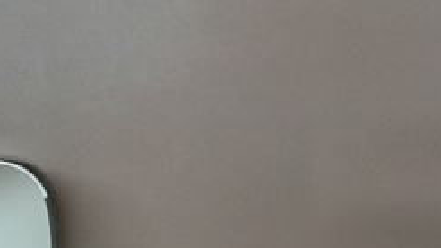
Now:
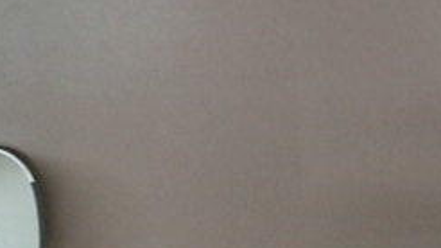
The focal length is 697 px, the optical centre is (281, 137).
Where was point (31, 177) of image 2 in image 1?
[45, 192]
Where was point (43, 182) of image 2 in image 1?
[57, 197]
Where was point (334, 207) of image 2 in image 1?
[343, 228]
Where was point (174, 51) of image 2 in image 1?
[189, 71]
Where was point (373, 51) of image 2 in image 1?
[385, 75]
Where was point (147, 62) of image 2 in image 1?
[163, 81]
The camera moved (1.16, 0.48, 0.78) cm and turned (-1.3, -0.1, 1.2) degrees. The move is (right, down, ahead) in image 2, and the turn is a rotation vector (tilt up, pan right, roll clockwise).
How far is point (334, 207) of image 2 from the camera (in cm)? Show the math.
Same point in image 1: (343, 228)
Lens distortion: small
Corrected for the turn = (343, 228) rotated by (1.3, 0.1, -1.2) degrees = (346, 211)
Shift in x = 346 - 334 = 12 px
Pixels from centre = 346 - 281 = 65 px
Depth = (focal length × move right - pixels from centre × move ahead) / shift = (697 × 1.16 - 65 × 0.78) / 12 = (808.52 - 50.7) / 12 = 757.82 / 12 = 63.2 cm
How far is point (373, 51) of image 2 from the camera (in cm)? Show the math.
Same point in image 1: (385, 75)
Lens distortion: small
Corrected for the turn = (385, 75) rotated by (1.3, 0.1, -1.2) degrees = (385, 57)
Shift in x = 385 - 373 = 12 px
Pixels from centre = 385 - 281 = 104 px
Depth = (focal length × move right - pixels from centre × move ahead) / shift = (697 × 1.16 - 104 × 0.78) / 12 = (808.52 - 81.12) / 12 = 727.4 / 12 = 60.6 cm
